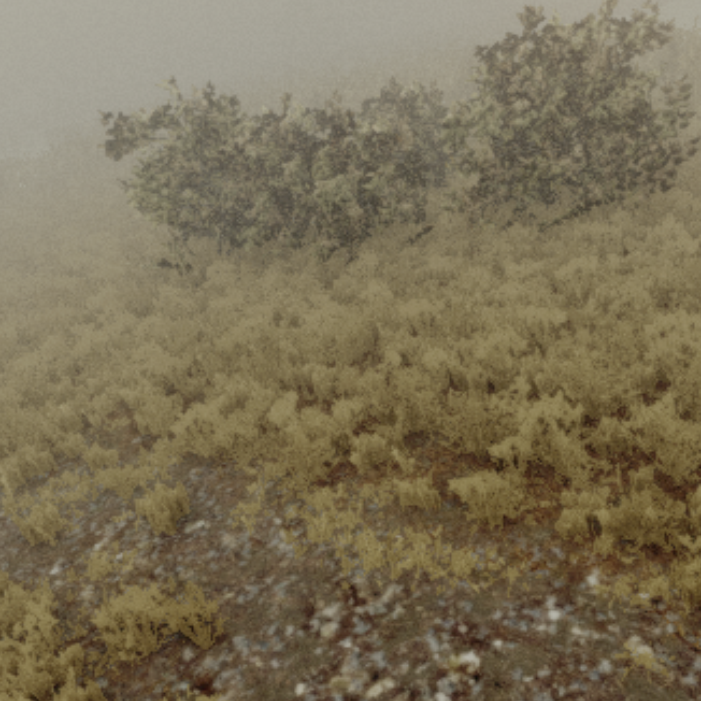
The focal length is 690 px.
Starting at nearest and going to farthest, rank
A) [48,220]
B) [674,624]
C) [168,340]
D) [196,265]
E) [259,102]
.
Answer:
[674,624] < [168,340] < [196,265] < [48,220] < [259,102]

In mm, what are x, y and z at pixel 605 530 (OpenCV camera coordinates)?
(2125, 1497, 5612)

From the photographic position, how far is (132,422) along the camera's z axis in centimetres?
971

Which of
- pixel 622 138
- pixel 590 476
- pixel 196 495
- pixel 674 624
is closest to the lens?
pixel 674 624

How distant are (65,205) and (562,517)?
2172 cm

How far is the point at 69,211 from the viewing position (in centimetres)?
2343

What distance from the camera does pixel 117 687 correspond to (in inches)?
220

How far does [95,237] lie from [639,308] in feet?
46.5

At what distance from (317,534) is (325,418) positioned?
1.54 m

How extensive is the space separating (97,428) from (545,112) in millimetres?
8390

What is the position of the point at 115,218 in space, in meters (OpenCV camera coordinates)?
(-6.71, -3.77, 20.07)

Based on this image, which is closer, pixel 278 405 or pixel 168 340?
pixel 278 405

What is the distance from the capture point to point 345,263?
1232cm

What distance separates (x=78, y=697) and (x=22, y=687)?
1.50 ft

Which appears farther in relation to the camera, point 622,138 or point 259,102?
point 259,102

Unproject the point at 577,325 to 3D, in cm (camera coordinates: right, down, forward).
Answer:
(285, -30, 851)

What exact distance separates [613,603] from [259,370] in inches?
220

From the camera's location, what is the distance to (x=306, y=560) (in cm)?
640

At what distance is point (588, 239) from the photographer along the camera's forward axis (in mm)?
11189

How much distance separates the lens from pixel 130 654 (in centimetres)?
577

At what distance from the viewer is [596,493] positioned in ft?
20.6

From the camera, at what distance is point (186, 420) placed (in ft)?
26.9

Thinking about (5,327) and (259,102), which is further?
(259,102)
